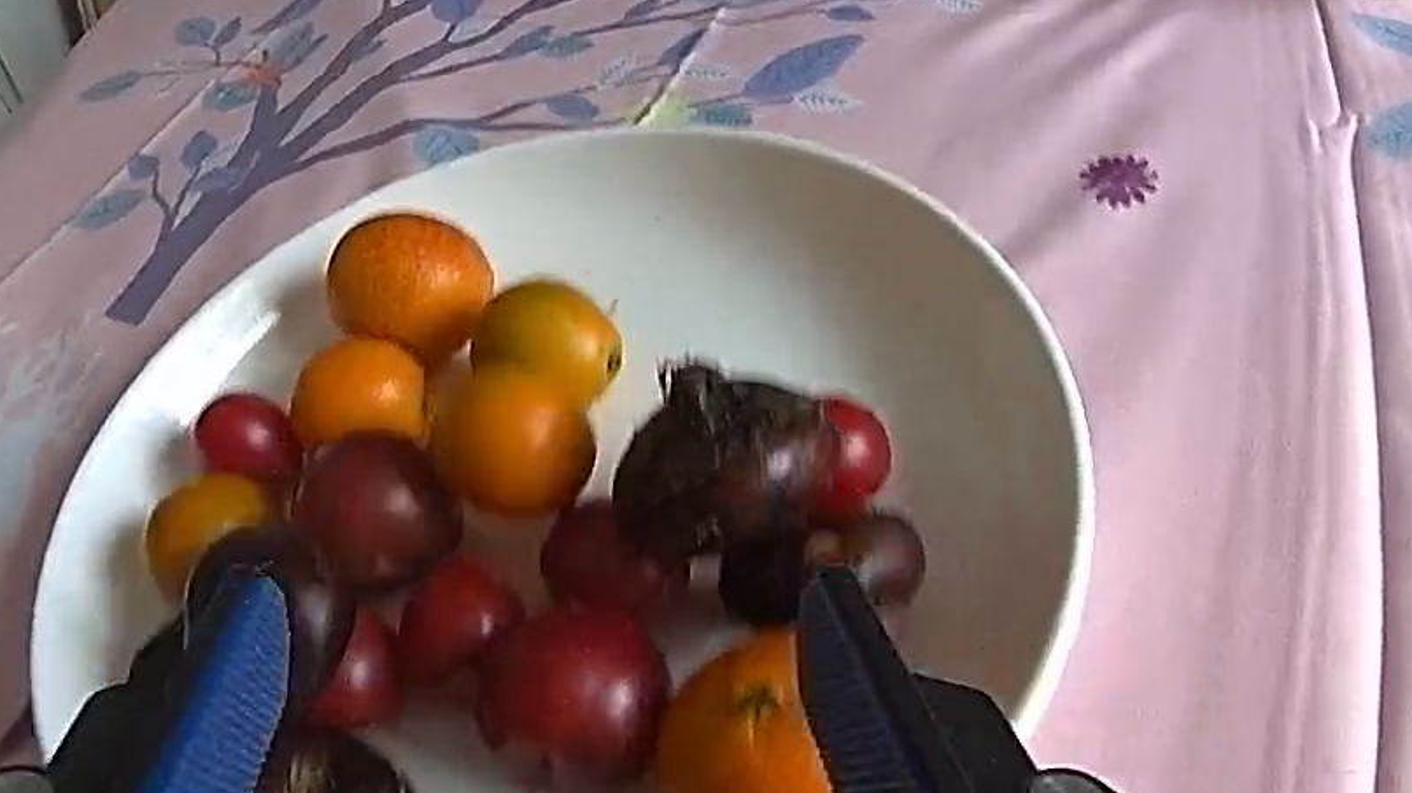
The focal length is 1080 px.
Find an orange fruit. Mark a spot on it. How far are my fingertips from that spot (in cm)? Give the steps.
Where the fingertips would meet: pixel (555, 614), depth ≈ 12.9 cm
Orange fruit: pixel (414, 280), depth ≈ 29.1 cm
Forward = object depth - fingertip depth = 29.1 - 12.9 = 16.2 cm
Right of the fingertips ≈ -3.7 cm
Down from the fingertips ≈ -4.6 cm
Total distance = √(forward² + right² + down²) = √(16.2² + (-3.7)² + (-4.6)²) = 17.2 cm
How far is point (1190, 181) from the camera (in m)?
0.293
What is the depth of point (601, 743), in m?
0.190
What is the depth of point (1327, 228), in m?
0.259
